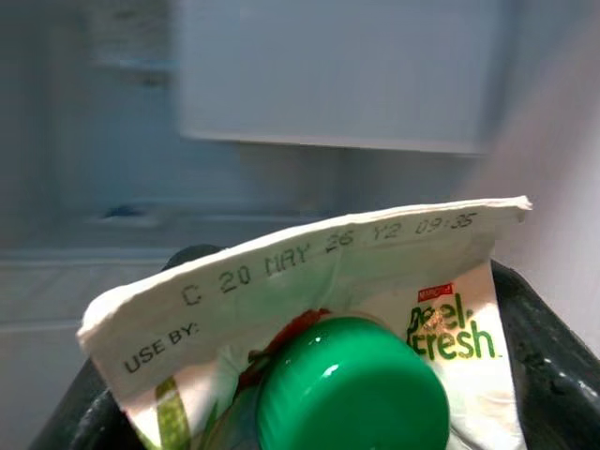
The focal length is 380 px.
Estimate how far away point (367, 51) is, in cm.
17.4
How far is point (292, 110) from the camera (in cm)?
17.8
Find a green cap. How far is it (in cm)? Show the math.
Pixel: (351, 383)
Edge pixels: (262, 383), (441, 383)
Span in the image = 441 - 262 = 179 px
True span ≈ 2.9 cm
Depth = focal length · true span / span in the image = 380 · 2.9 / 179 = 6.2 cm
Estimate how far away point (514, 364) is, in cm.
6.6
